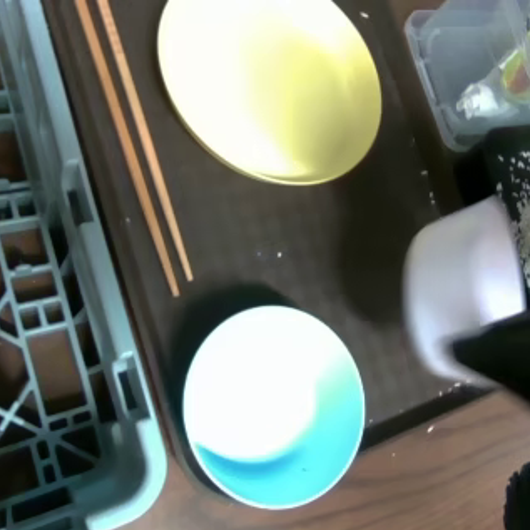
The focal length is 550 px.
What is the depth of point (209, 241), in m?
0.38
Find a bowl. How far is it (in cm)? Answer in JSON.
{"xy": [275, 398], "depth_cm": 36.9}
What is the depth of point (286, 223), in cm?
40.6
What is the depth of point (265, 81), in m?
0.42
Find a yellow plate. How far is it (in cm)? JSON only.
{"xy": [266, 61], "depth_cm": 42.7}
